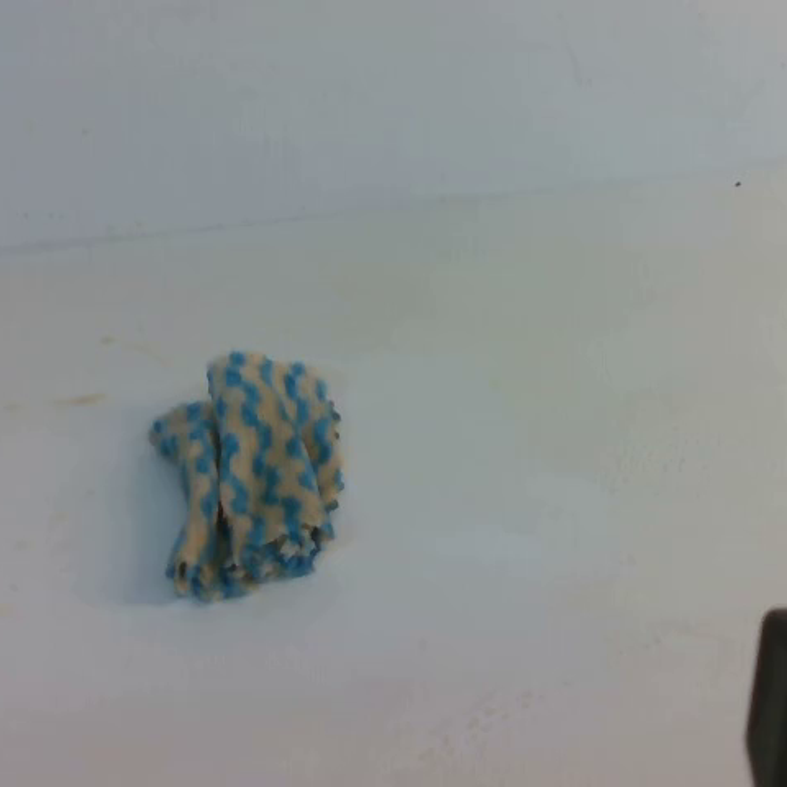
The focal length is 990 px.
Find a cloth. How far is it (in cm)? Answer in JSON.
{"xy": [256, 451], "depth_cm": 39.6}
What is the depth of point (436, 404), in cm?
46.3
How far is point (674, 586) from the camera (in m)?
0.370
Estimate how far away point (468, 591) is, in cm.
37.1
